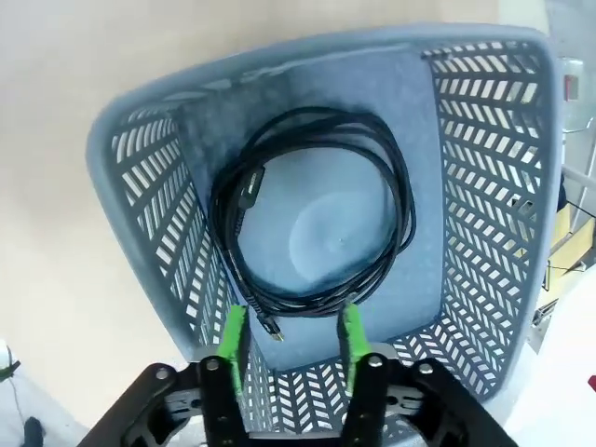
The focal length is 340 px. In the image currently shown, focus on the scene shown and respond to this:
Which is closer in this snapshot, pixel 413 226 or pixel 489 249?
pixel 489 249

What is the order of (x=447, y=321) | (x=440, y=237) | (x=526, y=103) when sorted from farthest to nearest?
(x=447, y=321), (x=440, y=237), (x=526, y=103)

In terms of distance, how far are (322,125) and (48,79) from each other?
0.213 m

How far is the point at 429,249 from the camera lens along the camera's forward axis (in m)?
0.304

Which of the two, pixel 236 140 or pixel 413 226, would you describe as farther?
pixel 413 226

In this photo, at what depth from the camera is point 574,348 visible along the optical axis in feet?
1.724

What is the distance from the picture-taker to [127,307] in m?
0.280

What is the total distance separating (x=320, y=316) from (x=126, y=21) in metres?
0.283

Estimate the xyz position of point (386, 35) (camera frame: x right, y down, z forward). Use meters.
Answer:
(0.032, -0.070, 0.105)

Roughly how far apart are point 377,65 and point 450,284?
21.5 cm

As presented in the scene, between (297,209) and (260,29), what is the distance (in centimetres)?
13.9

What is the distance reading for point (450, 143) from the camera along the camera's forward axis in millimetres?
243

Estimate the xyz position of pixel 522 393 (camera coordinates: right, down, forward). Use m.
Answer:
(0.485, 0.351, 0.552)

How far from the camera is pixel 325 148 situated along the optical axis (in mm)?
245

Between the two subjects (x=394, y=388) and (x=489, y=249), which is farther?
(x=489, y=249)

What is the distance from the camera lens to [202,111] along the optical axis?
218mm

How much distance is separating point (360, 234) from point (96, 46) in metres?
0.258

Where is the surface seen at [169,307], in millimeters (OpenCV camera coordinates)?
(-58, 35, 142)

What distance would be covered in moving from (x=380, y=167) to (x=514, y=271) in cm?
12.8

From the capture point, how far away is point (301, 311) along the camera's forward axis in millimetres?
290

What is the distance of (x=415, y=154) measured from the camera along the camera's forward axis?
259mm

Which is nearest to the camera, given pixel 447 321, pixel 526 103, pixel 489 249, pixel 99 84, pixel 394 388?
pixel 394 388

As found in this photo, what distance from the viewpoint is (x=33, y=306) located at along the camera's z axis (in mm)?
261
